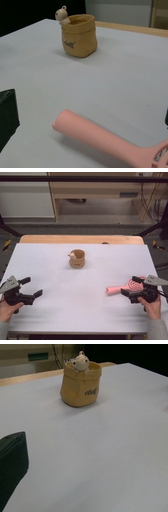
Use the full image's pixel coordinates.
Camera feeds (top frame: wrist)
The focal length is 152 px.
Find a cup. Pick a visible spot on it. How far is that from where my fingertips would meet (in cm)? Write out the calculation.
Where the fingertips would meet: at (89, 95), depth ≈ 11.2 cm
Cup: at (79, 34), depth ≈ 31.5 cm
Forward = object depth - fingertip depth = 31.5 - 11.2 = 20.3 cm
Right of the fingertips ≈ -0.4 cm
Down from the fingertips ≈ -11.1 cm
Total distance = √(forward² + right² + down²) = √(20.3² + (-0.4)² + (-11.1)²) = 23.1 cm
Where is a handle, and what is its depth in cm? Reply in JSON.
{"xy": [94, 134], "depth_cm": 16.4}
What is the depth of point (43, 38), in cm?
50.2
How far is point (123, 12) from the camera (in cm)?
151.2
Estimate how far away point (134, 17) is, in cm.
146.9
